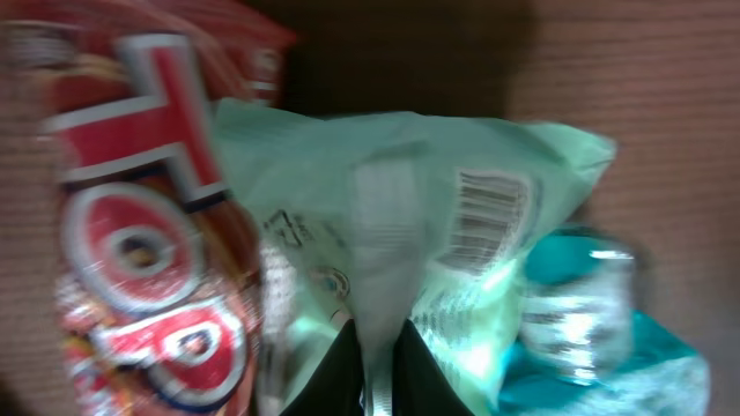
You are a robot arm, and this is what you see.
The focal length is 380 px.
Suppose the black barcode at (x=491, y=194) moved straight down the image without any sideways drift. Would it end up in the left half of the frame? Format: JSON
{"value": "no"}
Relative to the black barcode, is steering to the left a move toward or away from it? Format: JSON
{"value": "away from"}
